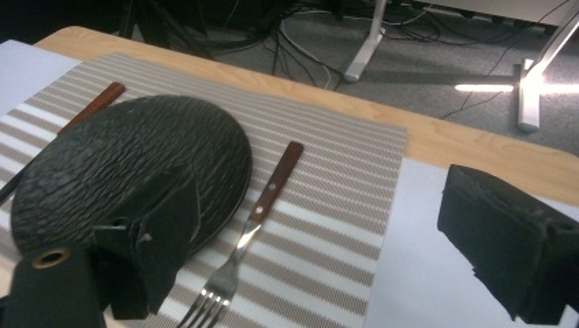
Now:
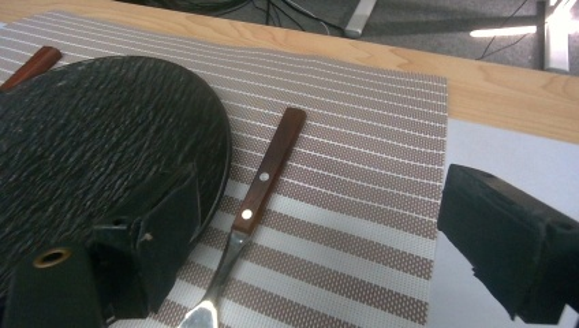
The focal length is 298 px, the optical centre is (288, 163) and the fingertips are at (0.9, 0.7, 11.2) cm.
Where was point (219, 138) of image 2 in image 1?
[243, 158]
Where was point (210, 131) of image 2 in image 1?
[237, 153]
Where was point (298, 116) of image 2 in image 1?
[298, 148]
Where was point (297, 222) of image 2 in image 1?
[293, 218]
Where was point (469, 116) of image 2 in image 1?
[420, 157]
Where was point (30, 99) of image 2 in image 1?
[108, 121]
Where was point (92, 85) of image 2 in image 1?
[152, 114]
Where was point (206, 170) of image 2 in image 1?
[234, 178]
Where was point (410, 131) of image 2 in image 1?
[375, 164]
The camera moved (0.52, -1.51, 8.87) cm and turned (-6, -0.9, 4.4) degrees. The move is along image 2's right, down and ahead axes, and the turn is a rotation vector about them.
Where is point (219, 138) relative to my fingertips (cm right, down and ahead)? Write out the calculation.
In image 1: (243, 158)
Lens distortion: small
Corrected for the turn = (243, 158) rotated by (6, 0.9, -4.4) degrees = (246, 130)
Disparity in x = 246 − 219 = 27 px
Pixels from centre = 246 − 288 = -42 px
Depth = (focal length × move right − pixels from centre × move ahead) ÷ disparity = (298 × 0.52 − (-42) × 8.87) ÷ 27 = (154.96 − (-372.54)) ÷ 27 = 527.5 ÷ 27 = 19.5 cm
Right of the camera = (x − centre x) × depth ÷ focal length = (219 − 288) × 19.5 ÷ 298 = -4.5 cm
Down from the camera = (y − centre y) × depth ÷ focal length = (138 − 163) × 19.5 ÷ 298 = -1.6 cm
From the fingertips = (right, down, depth) − fingertips = (-4.5, -1.6, 19.5) − (0.9, 0.7, 11.2) = (-5.4, -2.3, 8.3) cm
Between the fingers? no
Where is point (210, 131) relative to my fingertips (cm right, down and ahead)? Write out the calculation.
In image 1: (237, 153)
Lens distortion: small
Corrected for the turn = (237, 153) rotated by (6, 0.9, -4.4) degrees = (240, 125)
Disparity in x = 240 − 210 = 30 px
Pixels from centre = 240 − 288 = -48 px
Depth = (focal length × move right − pixels from centre × move ahead) ÷ disparity = (298 × 0.52 − (-48) × 8.87) ÷ 30 = (154.96 − (-425.76)) ÷ 30 = 580.72 ÷ 30 = 19.4 cm
Right of the camera = (x − centre x) × depth ÷ focal length = (210 − 288) × 19.4 ÷ 298 = -5.1 cm
Down from the camera = (y − centre y) × depth ÷ focal length = (131 − 163) × 19.4 ÷ 298 = -2.1 cm
From the fingertips = (right, down, depth) − fingertips = (-5.1, -2.1, 19.4) − (0.9, 0.7, 11.2) = (-6.0, -2.8, 8.2) cm
Between the fingers? no
